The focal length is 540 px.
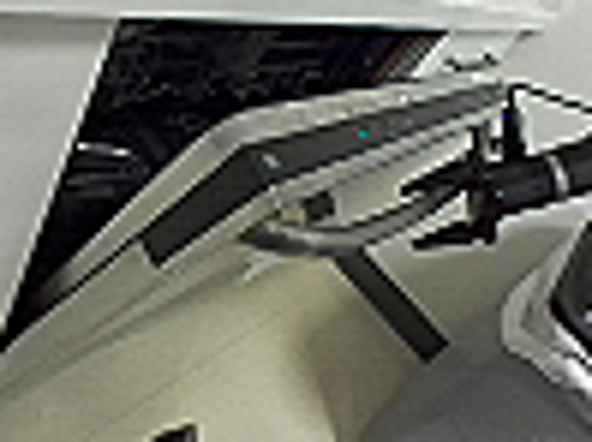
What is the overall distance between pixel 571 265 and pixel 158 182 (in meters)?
0.805

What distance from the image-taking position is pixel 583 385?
0.796 metres

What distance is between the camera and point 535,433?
89.6cm

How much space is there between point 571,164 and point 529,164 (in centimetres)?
4.2

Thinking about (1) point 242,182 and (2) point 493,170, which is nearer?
(1) point 242,182

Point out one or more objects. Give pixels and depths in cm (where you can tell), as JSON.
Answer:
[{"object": "dishwasher door", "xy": [284, 182], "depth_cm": 35.3}, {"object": "curved handle", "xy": [349, 229]}]

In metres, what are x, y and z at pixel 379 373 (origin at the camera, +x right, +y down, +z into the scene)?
(0.231, 0.424, 1.518)

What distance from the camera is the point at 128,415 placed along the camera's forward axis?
104.8 centimetres

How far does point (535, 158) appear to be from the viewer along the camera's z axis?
62.5 cm

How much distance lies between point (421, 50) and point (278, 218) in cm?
63.6

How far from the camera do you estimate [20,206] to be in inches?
18.22

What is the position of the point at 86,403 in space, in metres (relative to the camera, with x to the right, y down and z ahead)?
(-0.399, 0.348, 1.018)

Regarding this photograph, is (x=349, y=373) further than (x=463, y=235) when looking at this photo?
Yes

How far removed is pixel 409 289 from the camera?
63.61 inches

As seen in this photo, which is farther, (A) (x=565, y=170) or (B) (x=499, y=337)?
(B) (x=499, y=337)

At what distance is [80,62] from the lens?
1.222 ft

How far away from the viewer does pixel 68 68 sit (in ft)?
1.215

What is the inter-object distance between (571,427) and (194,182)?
765 mm
